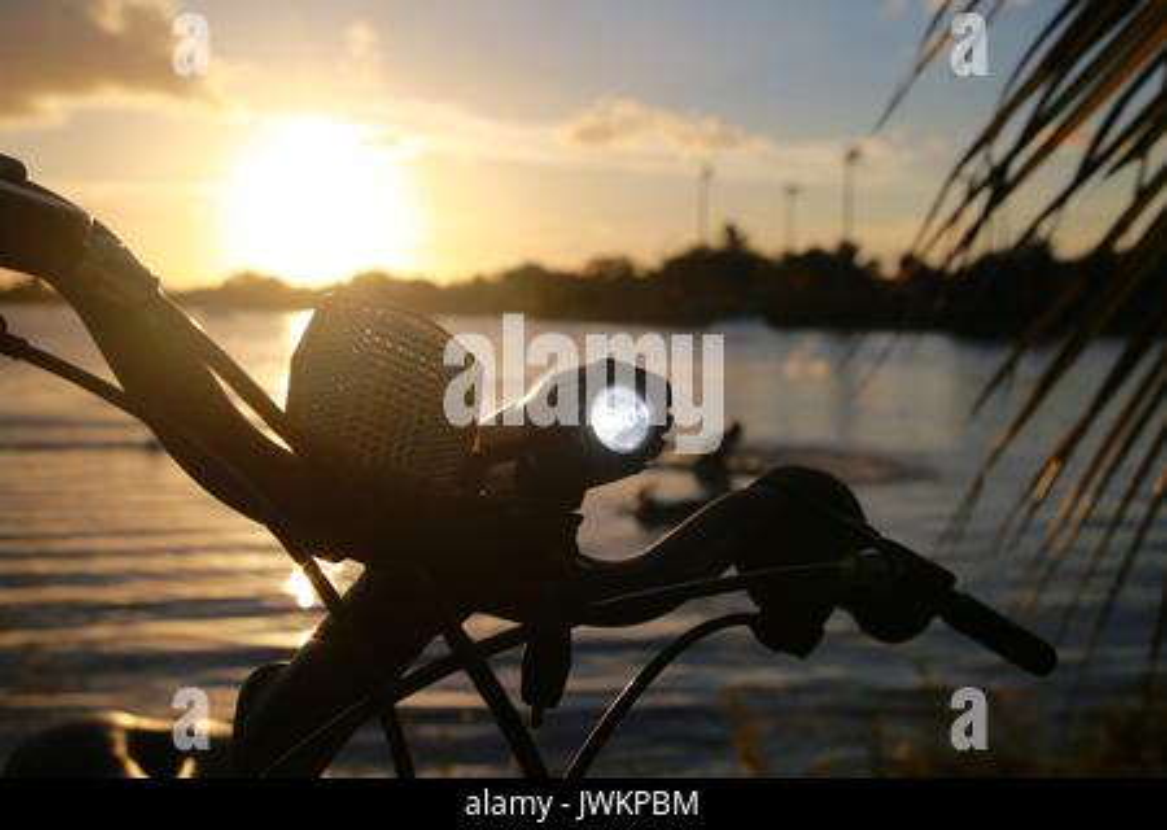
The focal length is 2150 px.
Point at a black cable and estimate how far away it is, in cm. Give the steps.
Position in the image: (514, 641)
Opposite edges: (265, 771), (841, 564)
Span in pixels = √((841 − 265)² + (771 − 564)²) = 612 px
Real span ≈ 24.9 cm
Distance = focal length × real span ÷ span in pixels = 2150 × 24.9 ÷ 612 = 87.5 cm
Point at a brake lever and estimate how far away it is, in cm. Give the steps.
Position in the image: (929, 600)
Opposite edges: (859, 577), (1056, 660)
Span in pixels = √((1056 − 859)² + (660 − 577)²) = 214 px
Real span ≈ 9.3 cm
Distance = focal length × real span ÷ span in pixels = 2150 × 9.3 ÷ 214 = 93.4 cm
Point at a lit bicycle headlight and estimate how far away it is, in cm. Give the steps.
Position in the image: (577, 431)
Opposite edges: (486, 468), (670, 395)
Span in pixels = √((670 − 486)² + (468 − 395)²) = 198 px
Real span ≈ 8.3 cm
Distance = focal length × real span ÷ span in pixels = 2150 × 8.3 ÷ 198 = 90.1 cm
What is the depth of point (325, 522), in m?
0.85
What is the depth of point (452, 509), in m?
0.85
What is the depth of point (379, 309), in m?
0.89
